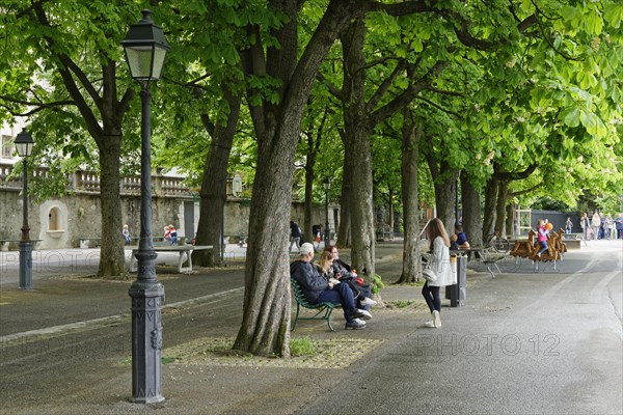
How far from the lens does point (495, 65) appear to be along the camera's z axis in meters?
11.6

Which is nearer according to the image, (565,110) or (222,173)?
(565,110)

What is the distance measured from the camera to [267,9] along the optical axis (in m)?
10.1

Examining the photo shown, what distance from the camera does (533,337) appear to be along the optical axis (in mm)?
11469

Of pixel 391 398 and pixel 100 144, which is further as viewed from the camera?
pixel 100 144

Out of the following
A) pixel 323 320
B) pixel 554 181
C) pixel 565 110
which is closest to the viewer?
pixel 565 110

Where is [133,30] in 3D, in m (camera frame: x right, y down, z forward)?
(-1.78, -1.77, 8.05)

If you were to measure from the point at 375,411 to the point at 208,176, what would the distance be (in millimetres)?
20010

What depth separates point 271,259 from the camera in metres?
10.0

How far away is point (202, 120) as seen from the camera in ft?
90.7

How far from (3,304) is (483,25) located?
1073 cm

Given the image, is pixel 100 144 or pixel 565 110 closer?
pixel 565 110

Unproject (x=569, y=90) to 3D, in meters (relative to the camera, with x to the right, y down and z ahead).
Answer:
(2.96, -1.34, 9.21)

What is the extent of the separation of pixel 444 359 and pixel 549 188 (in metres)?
32.9

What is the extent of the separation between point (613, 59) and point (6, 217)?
123 feet

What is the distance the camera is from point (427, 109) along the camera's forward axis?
69.7 ft

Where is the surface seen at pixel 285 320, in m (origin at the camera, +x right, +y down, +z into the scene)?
(-0.33, 1.42, 10.09)

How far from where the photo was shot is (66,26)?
18.0 m

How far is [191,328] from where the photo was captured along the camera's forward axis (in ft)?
42.3

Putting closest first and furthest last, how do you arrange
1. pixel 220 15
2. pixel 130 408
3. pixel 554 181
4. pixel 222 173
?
pixel 130 408
pixel 220 15
pixel 222 173
pixel 554 181

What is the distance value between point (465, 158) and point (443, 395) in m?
16.2

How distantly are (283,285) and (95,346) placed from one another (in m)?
3.05

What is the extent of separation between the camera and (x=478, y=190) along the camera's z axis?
30922 millimetres
